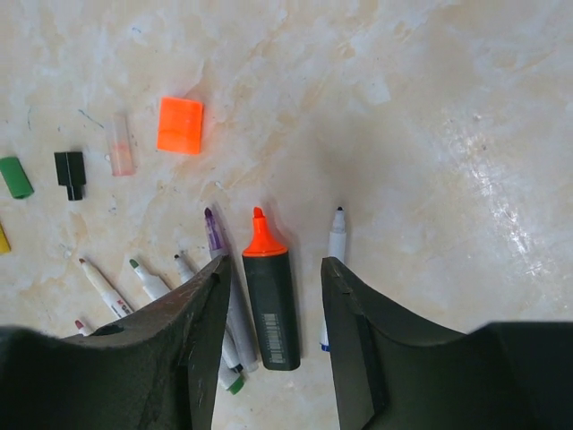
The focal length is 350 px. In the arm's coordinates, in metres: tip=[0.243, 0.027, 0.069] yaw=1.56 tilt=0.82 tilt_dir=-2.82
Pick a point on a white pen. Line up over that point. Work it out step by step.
White pen: pixel (337, 241)
Going straight down, the gripper lands at: (311, 242)
Gap right in the image ≈ 0.016 m
Gap up in the image ≈ 0.002 m
Image right, in the arm's axes = (cos(yaw), sin(yaw)) = (cos(1.56), sin(1.56)) = (0.011, 1.000)
Image up, in the arm's axes = (-sin(yaw), cos(yaw)) = (-1.000, 0.011)
Move = gap right · image right + gap up · image up = 0.016 · (0.011, 1.000) + 0.002 · (-1.000, 0.011) = (-0.002, 0.016) m
Target = tip + move = (0.243, 0.027) + (-0.002, 0.016) = (0.241, 0.043) m
Length of the move = √((-0.002)² + 0.016²) = 0.016 m
Lined up to begin with (within 0.02 m)? 0.016 < 0.02, so yes
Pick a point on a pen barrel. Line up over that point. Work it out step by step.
Pen barrel: pixel (269, 279)
Going straight down, the gripper lands at: (311, 242)
Gap right in the image ≈ -0.020 m
Gap up in the image ≈ -0.020 m
Image right, in the arm's axes = (cos(yaw), sin(yaw)) = (cos(1.56), sin(1.56)) = (0.011, 1.000)
Image up, in the arm's axes = (-sin(yaw), cos(yaw)) = (-1.000, 0.011)
Move = gap right · image right + gap up · image up = -0.020 · (0.011, 1.000) + (-0.020) · (-1.000, 0.011) = (0.020, -0.020) m
Target = tip + move = (0.243, 0.027) + (0.020, -0.020) = (0.263, 0.007) m
Length of the move = √(0.020² + (-0.020)²) = 0.028 m
Lined up to begin with (within 0.02 m)? 0.028 ≥ 0.02, so no
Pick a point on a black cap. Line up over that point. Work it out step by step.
Black cap: pixel (70, 170)
Going straight down, the gripper lands at: (311, 242)
Gap right in the image ≈ -0.163 m
Gap up in the image ≈ 0.040 m
Image right, in the arm's axes = (cos(yaw), sin(yaw)) = (cos(1.56), sin(1.56)) = (0.011, 1.000)
Image up, in the arm's axes = (-sin(yaw), cos(yaw)) = (-1.000, 0.011)
Move = gap right · image right + gap up · image up = -0.163 · (0.011, 1.000) + 0.040 · (-1.000, 0.011) = (-0.042, -0.163) m
Target = tip + move = (0.243, 0.027) + (-0.042, -0.163) = (0.201, -0.136) m
Length of the move = √((-0.042)² + (-0.163)²) = 0.168 m
Lined up to begin with (within 0.02 m)? 0.168 ≥ 0.02, so no
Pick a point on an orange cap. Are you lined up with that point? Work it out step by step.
Orange cap: pixel (180, 116)
Going straight down, the gripper lands at: (311, 242)
Gap right in the image ≈ -0.076 m
Gap up in the image ≈ 0.072 m
Image right, in the arm's axes = (cos(yaw), sin(yaw)) = (cos(1.56), sin(1.56)) = (0.011, 1.000)
Image up, in the arm's axes = (-sin(yaw), cos(yaw)) = (-1.000, 0.011)
Move = gap right · image right + gap up · image up = -0.076 · (0.011, 1.000) + 0.072 · (-1.000, 0.011) = (-0.073, -0.075) m
Target = tip + move = (0.243, 0.027) + (-0.073, -0.075) = (0.170, -0.048) m
Length of the move = √((-0.073)² + (-0.075)²) = 0.105 m
Lined up (within 0.02 m)? 0.105 ≥ 0.02, so no
